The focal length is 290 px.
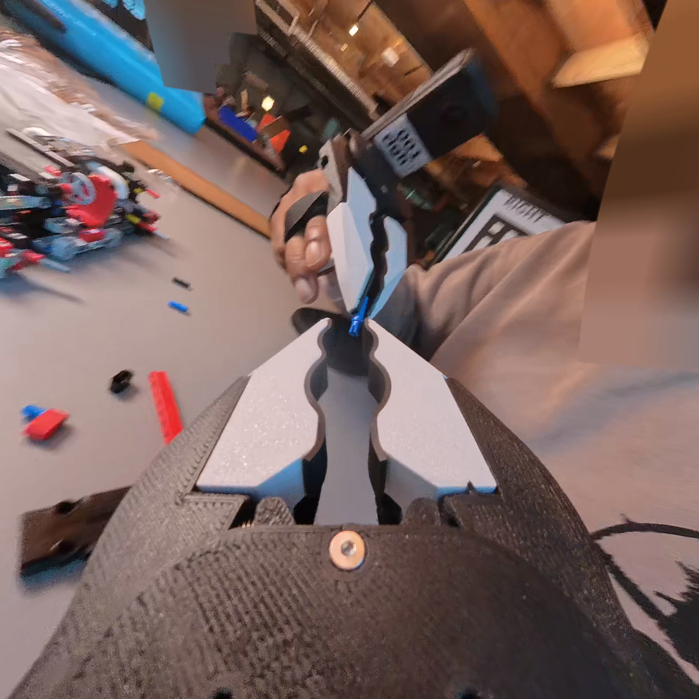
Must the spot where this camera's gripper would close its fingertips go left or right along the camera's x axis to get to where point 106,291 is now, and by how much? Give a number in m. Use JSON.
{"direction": "left", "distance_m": 0.197}

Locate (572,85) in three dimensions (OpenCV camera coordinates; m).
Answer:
(2.326, -2.763, 3.064)

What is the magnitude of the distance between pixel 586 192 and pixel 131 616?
5669 mm

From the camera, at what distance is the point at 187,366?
0.746ft

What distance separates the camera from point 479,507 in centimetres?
6.0

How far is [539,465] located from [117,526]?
91mm

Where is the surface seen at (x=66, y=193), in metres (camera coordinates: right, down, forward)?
(-0.221, -0.122, 0.229)

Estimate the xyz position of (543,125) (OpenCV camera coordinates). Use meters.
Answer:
(2.364, -2.732, 3.576)

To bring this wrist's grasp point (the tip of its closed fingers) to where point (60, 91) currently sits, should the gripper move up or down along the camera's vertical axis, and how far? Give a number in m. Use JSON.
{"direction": "up", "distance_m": 0.336}

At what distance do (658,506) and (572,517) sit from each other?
0.191 metres

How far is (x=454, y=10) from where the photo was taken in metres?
2.994

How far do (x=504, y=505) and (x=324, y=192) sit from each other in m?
0.192

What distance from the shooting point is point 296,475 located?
6.8 centimetres

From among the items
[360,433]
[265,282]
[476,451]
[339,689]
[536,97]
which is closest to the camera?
[339,689]

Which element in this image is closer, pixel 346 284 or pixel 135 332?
pixel 346 284

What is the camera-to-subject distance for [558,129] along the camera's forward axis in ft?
11.655

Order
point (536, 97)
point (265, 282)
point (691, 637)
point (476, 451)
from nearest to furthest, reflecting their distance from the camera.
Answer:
point (476, 451), point (691, 637), point (265, 282), point (536, 97)

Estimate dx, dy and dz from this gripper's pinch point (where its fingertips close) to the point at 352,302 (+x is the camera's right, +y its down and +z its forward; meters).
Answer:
(0.002, -0.010, 0.000)

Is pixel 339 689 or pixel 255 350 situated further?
pixel 255 350

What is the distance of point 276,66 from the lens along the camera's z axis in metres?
4.902

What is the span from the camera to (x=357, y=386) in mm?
363

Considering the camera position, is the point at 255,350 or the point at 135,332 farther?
the point at 255,350

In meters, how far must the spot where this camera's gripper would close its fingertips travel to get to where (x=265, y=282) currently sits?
0.333

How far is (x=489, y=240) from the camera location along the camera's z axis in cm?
71.0

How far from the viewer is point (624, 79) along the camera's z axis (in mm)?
2989

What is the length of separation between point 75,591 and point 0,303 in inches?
6.88

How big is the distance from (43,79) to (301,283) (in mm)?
522
